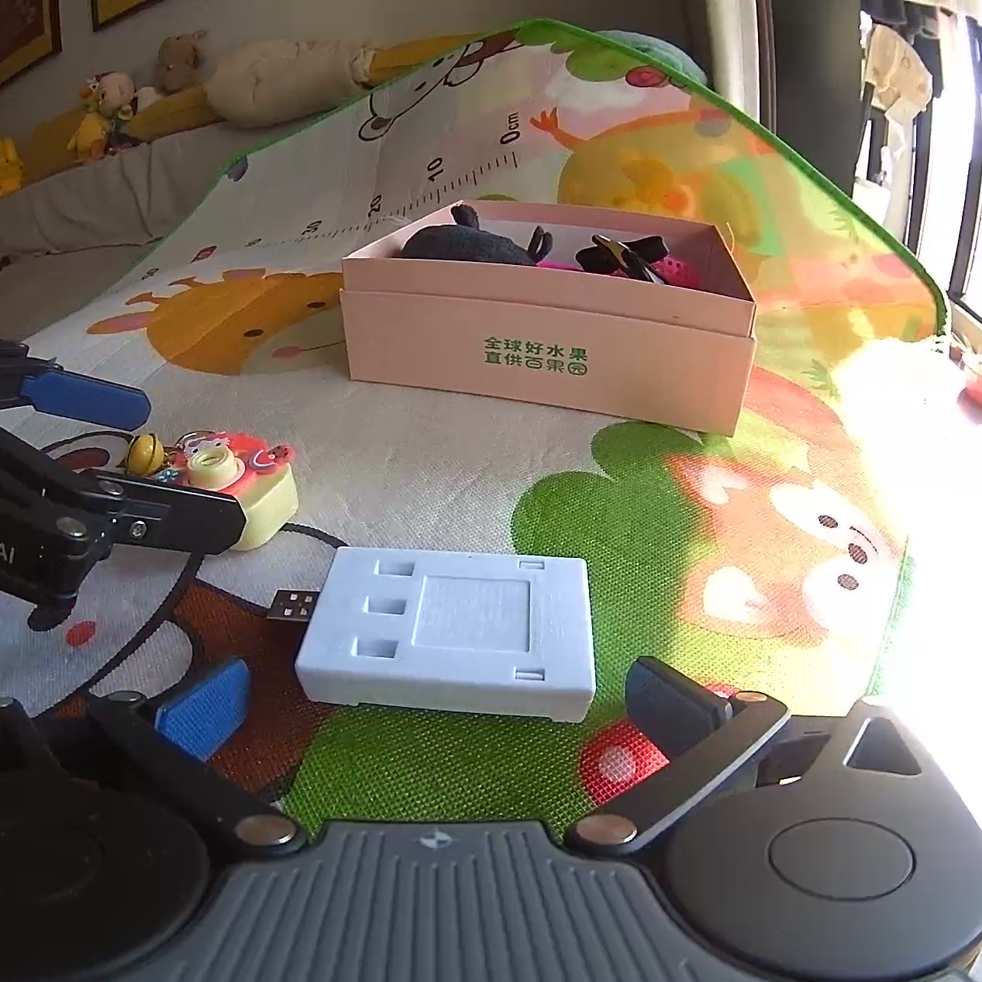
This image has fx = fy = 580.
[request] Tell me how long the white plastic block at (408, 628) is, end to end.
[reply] 7cm
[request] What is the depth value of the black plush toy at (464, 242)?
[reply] 28cm
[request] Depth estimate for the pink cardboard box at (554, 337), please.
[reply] 25cm
